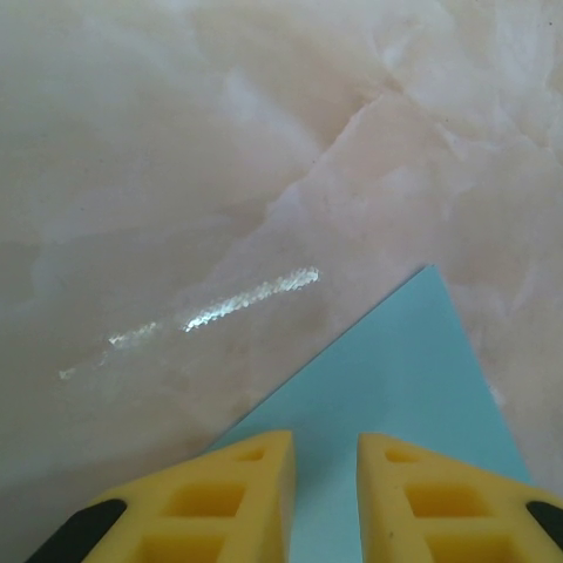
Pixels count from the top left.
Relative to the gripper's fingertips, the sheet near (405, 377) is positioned one inch to the right, zero inches up and one inch forward.
